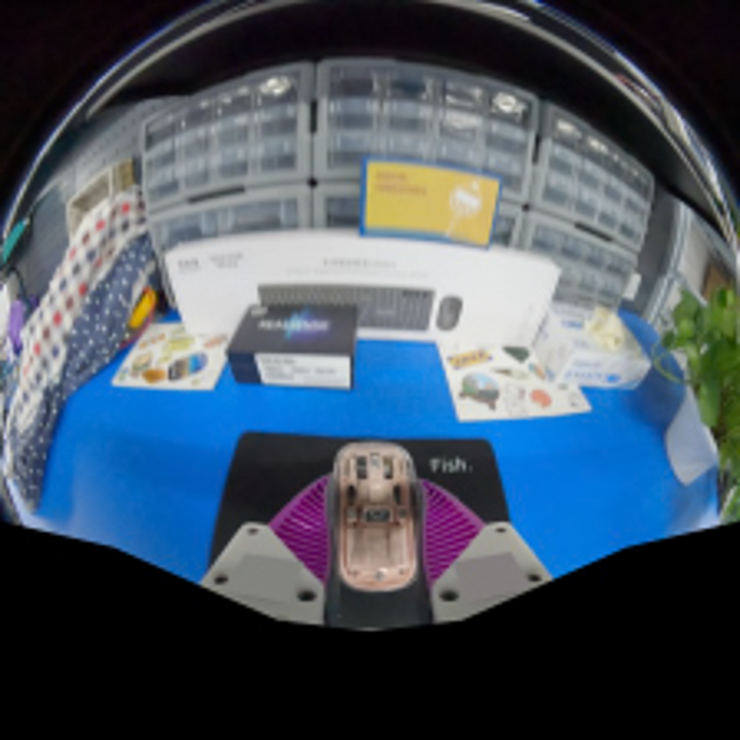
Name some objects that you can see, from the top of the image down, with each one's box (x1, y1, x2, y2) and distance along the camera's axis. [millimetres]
- yellow card: [360, 159, 502, 248], 268 mm
- clear plastic drawer cabinet: [314, 182, 522, 248], 329 mm
- clear plastic drawer cabinet: [149, 185, 311, 274], 329 mm
- clear plastic drawer cabinet: [522, 211, 638, 311], 366 mm
- black box: [228, 304, 357, 390], 300 mm
- white tissue box: [532, 311, 651, 390], 319 mm
- sticker sheet: [112, 324, 228, 390], 359 mm
- sticker sheet: [439, 344, 591, 423], 345 mm
- black mouse pad: [211, 433, 509, 562], 247 mm

